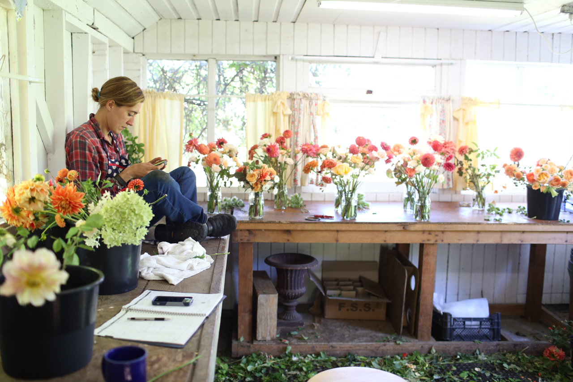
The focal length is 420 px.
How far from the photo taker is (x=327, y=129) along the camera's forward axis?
393 centimetres

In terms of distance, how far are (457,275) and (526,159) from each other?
1391mm

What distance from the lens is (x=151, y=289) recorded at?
161 cm

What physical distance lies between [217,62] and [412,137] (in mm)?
2004

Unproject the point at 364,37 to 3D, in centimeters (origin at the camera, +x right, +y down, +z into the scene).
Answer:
(73, -145, 395)

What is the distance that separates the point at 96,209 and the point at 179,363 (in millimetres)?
564

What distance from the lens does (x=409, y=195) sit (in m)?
3.32

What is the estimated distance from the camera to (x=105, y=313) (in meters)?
1.34

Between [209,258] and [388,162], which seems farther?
[388,162]

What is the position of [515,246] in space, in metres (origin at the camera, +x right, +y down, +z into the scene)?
(2.31, 0.56, 4.21)

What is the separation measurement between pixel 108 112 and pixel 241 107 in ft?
5.25

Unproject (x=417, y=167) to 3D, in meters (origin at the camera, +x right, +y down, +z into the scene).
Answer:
(0.94, -0.17, 2.99)

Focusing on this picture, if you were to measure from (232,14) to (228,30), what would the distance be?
21 centimetres

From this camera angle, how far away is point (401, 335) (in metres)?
3.27

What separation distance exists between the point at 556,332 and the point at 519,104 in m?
2.22

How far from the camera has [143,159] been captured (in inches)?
150

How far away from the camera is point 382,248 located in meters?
4.02

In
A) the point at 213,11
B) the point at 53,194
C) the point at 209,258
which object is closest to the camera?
the point at 53,194

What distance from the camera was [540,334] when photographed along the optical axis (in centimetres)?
374

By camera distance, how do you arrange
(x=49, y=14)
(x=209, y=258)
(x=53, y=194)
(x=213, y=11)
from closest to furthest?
(x=53, y=194) < (x=209, y=258) < (x=49, y=14) < (x=213, y=11)

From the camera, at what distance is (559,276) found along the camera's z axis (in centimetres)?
431

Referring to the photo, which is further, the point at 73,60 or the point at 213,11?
the point at 213,11

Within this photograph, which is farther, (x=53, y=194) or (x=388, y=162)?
(x=388, y=162)
